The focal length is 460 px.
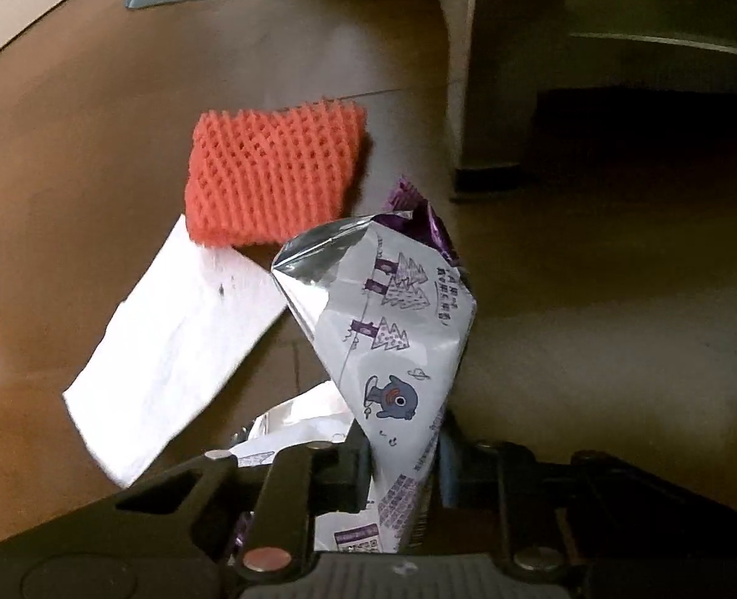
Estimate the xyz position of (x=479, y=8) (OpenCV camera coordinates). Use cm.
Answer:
(3.0, -8.4, 11.2)

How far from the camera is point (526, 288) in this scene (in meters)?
0.201

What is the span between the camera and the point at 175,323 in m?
0.215

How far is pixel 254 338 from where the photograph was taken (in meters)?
0.210

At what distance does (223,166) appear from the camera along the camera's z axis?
0.215 metres

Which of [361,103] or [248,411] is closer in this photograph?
[248,411]

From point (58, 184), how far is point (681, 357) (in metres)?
0.389

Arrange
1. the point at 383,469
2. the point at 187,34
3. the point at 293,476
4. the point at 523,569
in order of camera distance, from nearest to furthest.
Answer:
the point at 523,569, the point at 293,476, the point at 383,469, the point at 187,34

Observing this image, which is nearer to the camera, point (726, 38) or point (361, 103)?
point (726, 38)

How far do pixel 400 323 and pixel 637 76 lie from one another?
131 millimetres

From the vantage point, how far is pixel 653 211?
20.0cm

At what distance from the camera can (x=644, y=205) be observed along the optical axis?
20.2 centimetres

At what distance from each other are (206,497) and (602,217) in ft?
0.677

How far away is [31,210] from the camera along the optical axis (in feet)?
0.873

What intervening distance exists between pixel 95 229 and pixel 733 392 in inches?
14.33

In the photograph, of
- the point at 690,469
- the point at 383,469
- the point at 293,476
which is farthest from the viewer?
the point at 690,469

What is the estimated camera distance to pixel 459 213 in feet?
0.705

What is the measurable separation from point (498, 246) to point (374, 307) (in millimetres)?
113

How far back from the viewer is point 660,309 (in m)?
0.189

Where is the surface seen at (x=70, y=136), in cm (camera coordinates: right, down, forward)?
(-22.4, -12.1, 27.9)

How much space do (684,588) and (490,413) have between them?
0.146 meters

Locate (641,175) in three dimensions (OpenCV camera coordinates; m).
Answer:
(0.141, -0.066, 0.206)

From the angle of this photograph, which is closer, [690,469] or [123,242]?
[690,469]
